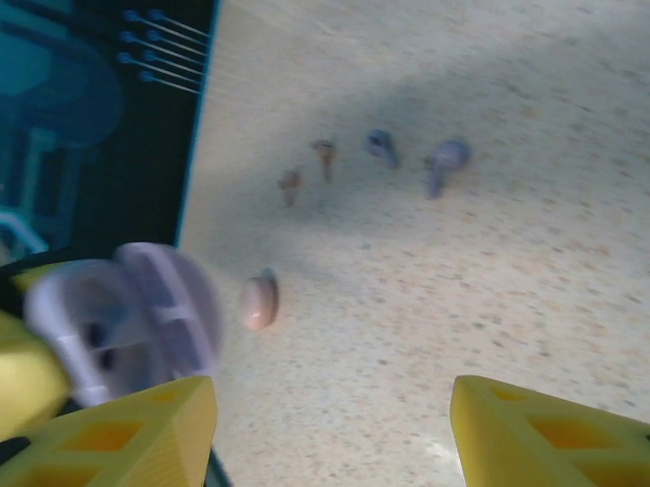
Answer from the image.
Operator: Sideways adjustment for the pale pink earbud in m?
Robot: left by 0.062
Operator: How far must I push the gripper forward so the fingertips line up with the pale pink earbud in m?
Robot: 0.228
